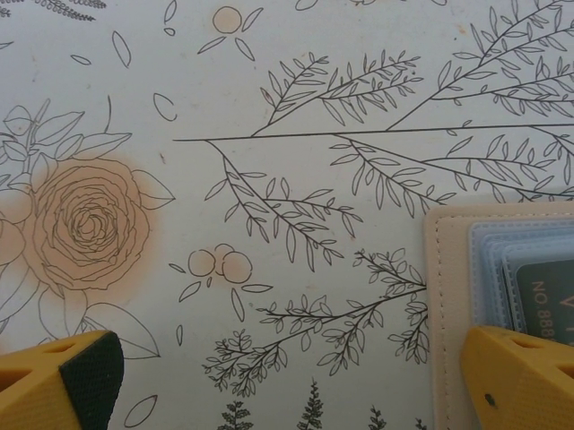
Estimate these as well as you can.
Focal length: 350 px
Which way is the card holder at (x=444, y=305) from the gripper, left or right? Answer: right
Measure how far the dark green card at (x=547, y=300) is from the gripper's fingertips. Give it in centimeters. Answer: 6.8 centimeters
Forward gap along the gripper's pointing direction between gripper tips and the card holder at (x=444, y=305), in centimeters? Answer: 1.0 centimeters
